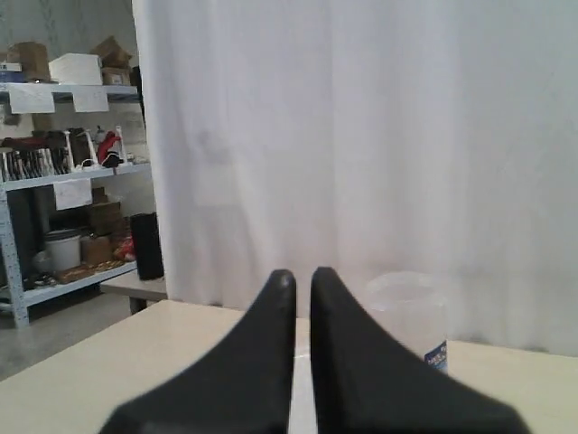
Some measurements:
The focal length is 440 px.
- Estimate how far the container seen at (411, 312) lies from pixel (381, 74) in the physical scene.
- 38.5 centimetres
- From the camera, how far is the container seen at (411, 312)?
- 43.5 centimetres
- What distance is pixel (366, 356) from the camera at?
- 7.4 centimetres
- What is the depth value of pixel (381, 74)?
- 67.7 centimetres
